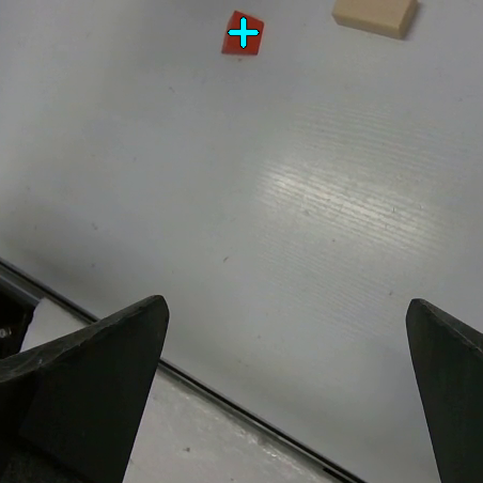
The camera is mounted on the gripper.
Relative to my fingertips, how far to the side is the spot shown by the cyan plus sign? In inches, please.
1.8in left.
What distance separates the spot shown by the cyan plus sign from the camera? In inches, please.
~14.3in.
